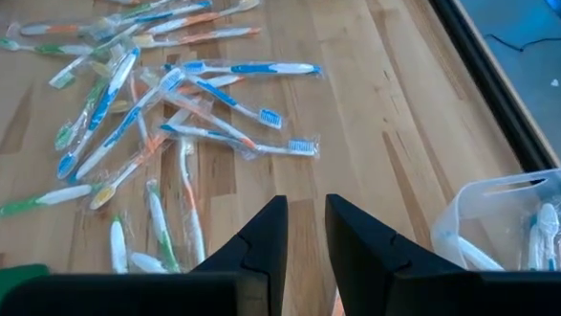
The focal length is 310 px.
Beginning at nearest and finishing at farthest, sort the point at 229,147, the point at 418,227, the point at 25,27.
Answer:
the point at 418,227
the point at 229,147
the point at 25,27

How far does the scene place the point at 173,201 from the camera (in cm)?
34.5

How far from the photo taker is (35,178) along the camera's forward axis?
14.39 inches

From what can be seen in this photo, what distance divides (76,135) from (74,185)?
0.220 feet

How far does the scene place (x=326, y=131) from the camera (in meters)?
0.375

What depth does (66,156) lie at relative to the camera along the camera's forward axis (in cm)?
36.5

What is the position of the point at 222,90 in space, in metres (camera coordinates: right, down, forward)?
(-0.078, -0.090, 0.410)

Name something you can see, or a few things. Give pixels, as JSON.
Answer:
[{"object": "clear bin", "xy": [514, 218]}]

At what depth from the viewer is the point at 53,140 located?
38.9 cm

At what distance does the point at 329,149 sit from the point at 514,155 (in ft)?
0.689

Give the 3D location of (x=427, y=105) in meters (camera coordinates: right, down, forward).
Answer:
(0.185, -0.066, 0.384)

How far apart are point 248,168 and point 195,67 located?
0.153 meters

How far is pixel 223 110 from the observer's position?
1.299 ft

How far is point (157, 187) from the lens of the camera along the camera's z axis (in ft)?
1.158

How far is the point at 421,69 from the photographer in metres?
0.410

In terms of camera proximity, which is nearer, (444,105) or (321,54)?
(444,105)

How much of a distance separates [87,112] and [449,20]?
51.5 centimetres

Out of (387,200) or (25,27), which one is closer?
(387,200)
